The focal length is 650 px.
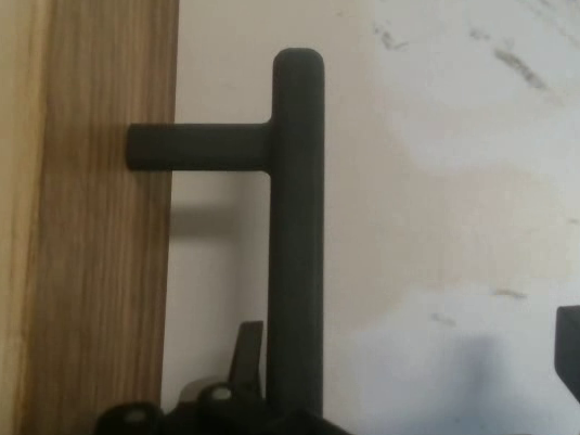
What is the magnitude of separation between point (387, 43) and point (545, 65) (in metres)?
0.059

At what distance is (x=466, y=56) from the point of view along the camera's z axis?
0.817 ft

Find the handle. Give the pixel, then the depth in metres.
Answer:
(298, 215), 0.158 metres

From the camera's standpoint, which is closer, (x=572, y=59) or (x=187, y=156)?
(x=187, y=156)

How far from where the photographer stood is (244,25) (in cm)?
25.7

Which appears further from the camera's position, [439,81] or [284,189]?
[439,81]

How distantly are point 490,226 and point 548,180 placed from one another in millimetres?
27

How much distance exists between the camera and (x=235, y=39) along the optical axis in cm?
25.7

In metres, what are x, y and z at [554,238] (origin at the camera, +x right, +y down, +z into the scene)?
(0.094, 0.007, 0.234)

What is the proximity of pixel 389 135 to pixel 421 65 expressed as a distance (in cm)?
3.0

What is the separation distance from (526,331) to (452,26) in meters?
0.116

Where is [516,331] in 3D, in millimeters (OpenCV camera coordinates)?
(79, 40, 229)

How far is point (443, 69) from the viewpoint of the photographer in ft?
0.816

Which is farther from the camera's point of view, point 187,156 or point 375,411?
point 375,411

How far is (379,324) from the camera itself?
9.15 inches

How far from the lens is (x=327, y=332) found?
9.18 inches

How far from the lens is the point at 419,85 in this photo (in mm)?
248

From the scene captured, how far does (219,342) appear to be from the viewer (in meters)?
0.236
